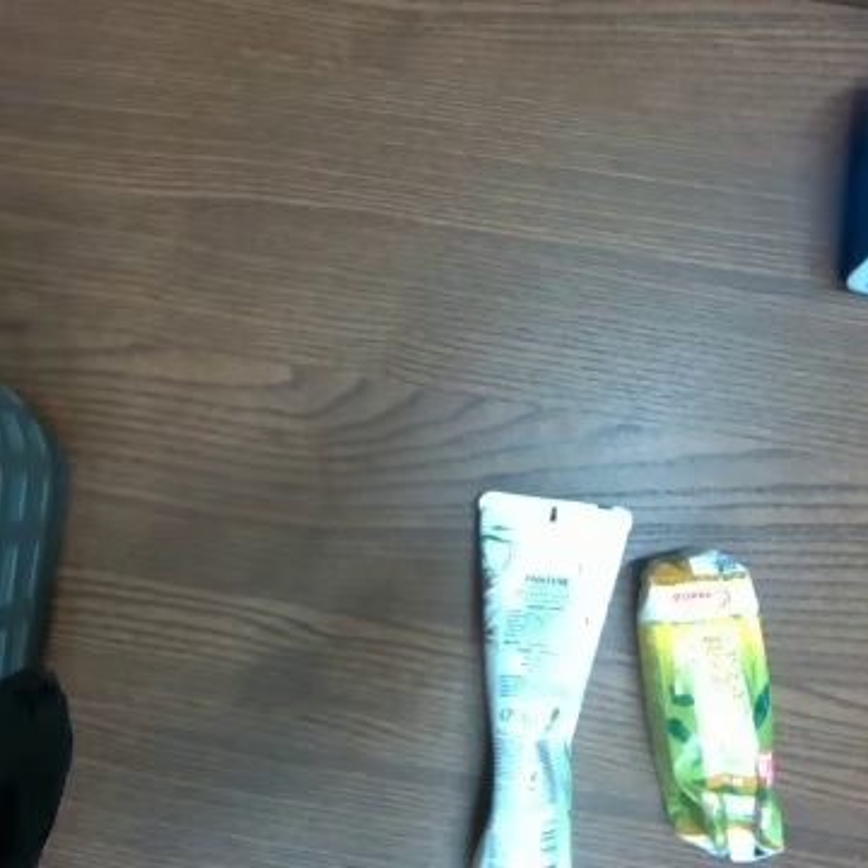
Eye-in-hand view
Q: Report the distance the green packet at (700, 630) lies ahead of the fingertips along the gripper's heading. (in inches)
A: The green packet at (700, 630) is 8.7 inches ahead.
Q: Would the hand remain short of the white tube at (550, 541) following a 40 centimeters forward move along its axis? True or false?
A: False.
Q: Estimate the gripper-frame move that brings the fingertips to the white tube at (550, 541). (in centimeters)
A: Move 4.2 centimeters right, 14.7 centimeters down and 26.0 centimeters forward.
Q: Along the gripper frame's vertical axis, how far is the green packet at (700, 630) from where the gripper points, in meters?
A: Go 0.171 meters down.
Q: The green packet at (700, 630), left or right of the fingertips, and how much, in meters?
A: My estimate is 0.110 meters right.
